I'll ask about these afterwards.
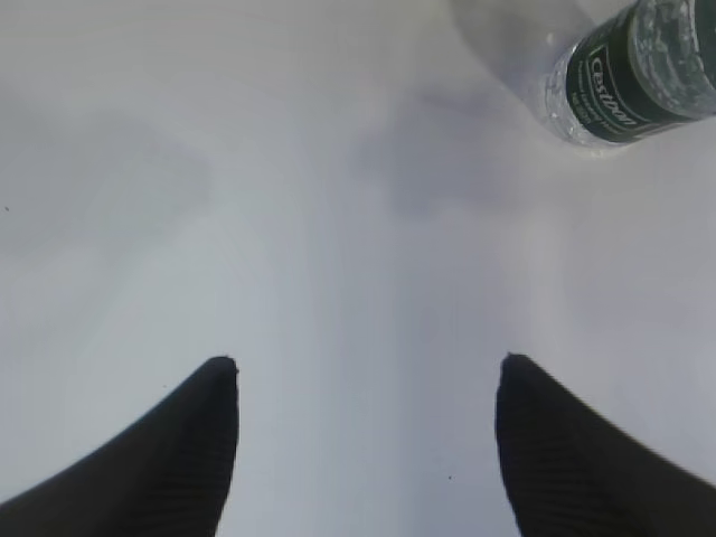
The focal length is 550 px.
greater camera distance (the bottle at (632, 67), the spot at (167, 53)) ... The spot at (167, 53).
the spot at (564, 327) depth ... 29 cm.
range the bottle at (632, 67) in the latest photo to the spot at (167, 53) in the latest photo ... 21 cm.
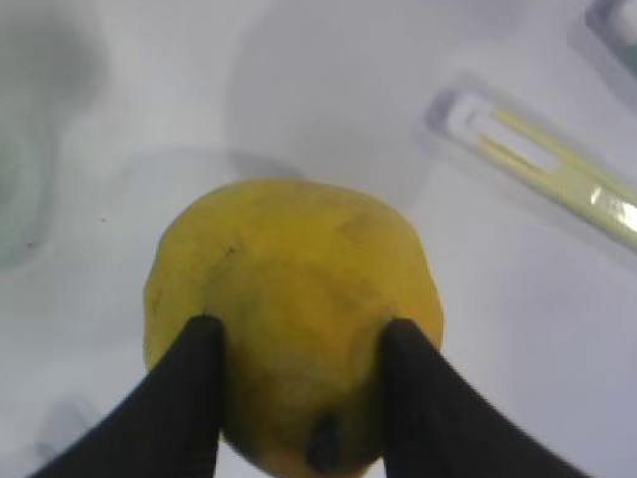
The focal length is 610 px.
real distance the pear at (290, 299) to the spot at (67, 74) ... 15 cm.
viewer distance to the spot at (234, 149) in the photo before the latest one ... 27 cm.
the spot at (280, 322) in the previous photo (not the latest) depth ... 28 cm.
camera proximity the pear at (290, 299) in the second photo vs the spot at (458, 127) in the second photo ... The pear at (290, 299) in the second photo.
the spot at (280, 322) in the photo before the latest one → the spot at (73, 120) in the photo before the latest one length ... 14 cm.
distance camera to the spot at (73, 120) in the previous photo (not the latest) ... 27 cm.
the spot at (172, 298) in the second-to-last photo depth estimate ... 27 cm.
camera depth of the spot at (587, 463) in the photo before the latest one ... 8 cm.
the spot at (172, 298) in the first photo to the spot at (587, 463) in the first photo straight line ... 23 cm.
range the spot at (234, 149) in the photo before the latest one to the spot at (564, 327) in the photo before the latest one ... 20 cm.
